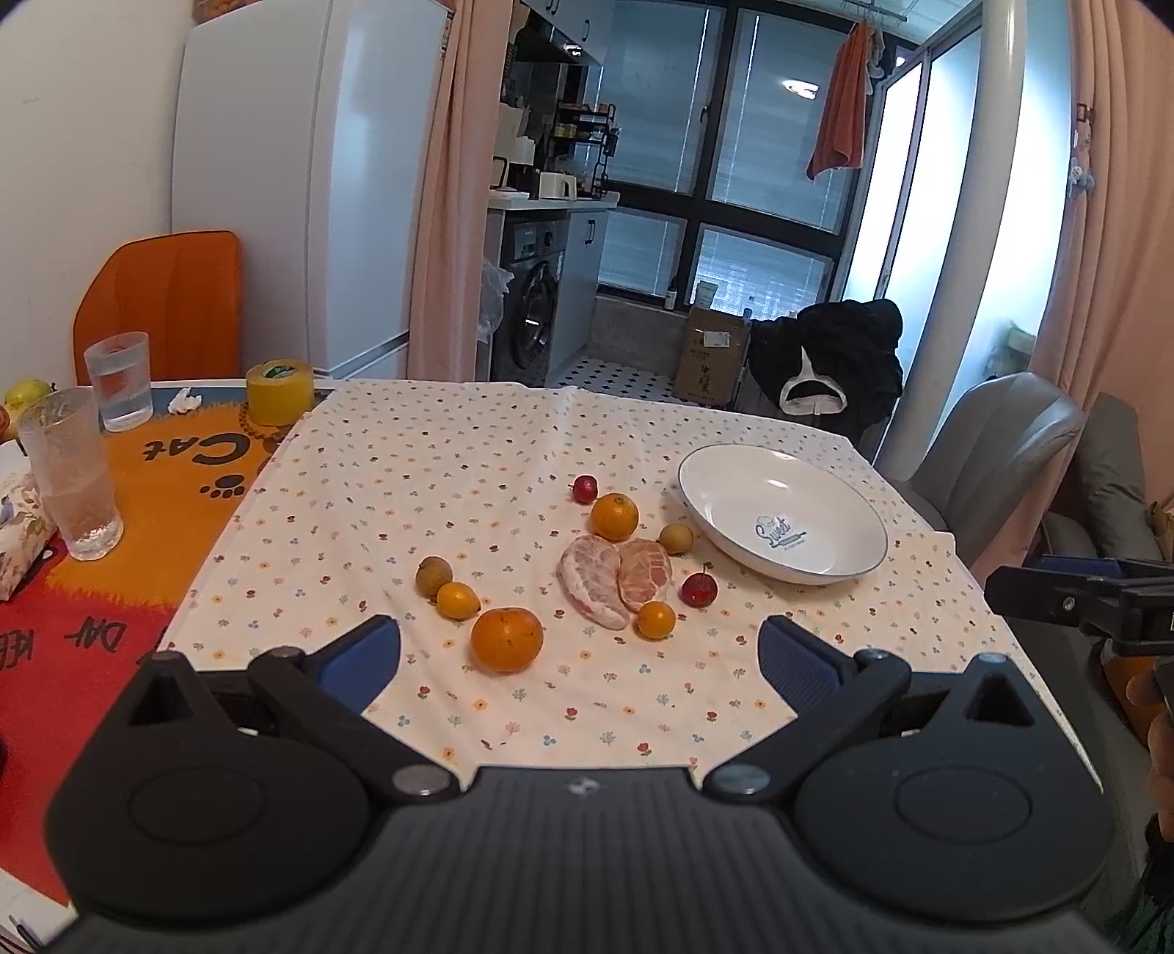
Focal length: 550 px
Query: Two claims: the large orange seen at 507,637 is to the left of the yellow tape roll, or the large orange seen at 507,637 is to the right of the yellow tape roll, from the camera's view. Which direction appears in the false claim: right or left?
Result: left
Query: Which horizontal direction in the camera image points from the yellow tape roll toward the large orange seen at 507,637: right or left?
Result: right
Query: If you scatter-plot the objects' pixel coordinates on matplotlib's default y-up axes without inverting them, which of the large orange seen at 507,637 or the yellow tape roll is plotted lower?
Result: the yellow tape roll
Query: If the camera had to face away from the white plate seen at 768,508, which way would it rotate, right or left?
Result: left
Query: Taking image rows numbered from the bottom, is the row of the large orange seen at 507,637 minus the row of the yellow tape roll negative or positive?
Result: negative
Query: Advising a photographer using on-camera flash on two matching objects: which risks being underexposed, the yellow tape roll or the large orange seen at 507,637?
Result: the yellow tape roll
